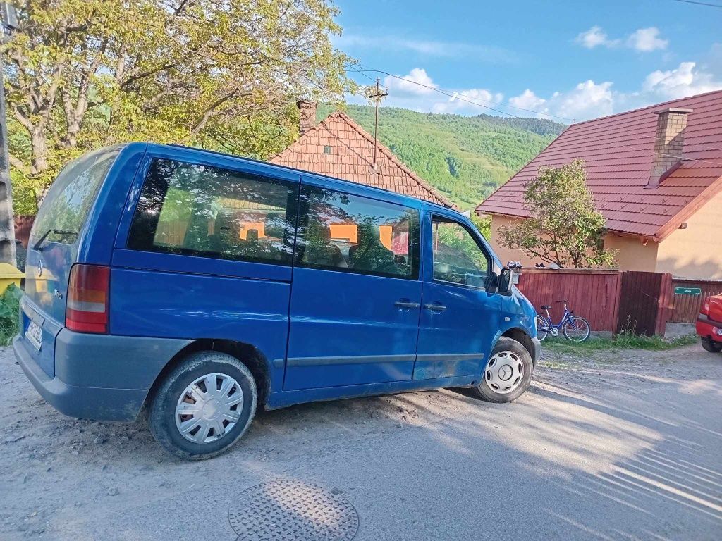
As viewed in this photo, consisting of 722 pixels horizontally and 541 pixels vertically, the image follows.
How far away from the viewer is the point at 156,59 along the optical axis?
51.0 feet

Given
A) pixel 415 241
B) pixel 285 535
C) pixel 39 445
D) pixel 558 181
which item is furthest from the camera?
pixel 558 181

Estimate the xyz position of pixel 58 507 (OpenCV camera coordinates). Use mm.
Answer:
(-1771, 1391, 3062)

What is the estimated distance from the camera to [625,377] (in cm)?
743

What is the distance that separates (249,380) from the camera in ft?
12.6

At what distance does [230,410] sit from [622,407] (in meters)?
4.42

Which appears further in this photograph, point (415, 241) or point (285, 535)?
point (415, 241)

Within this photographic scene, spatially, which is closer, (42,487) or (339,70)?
(42,487)

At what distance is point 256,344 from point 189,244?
88cm

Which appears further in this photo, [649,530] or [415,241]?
[415,241]

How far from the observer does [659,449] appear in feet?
15.4

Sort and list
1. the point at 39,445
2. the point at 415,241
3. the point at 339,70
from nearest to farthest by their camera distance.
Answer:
the point at 39,445
the point at 415,241
the point at 339,70

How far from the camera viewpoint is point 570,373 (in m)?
7.40

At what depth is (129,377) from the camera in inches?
134

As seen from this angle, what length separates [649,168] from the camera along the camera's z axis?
15.5m

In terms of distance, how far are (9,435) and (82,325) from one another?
142cm

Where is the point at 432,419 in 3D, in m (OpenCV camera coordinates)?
(0.68, 1.41, 4.94)

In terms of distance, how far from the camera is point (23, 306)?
4.13 m

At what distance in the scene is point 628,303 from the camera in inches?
444

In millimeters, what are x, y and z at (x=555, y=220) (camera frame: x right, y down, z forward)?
(4479, -1158, 12000)

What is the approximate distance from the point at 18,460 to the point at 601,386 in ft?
20.8

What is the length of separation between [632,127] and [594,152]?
62.2 inches

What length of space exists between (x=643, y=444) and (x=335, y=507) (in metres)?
3.12
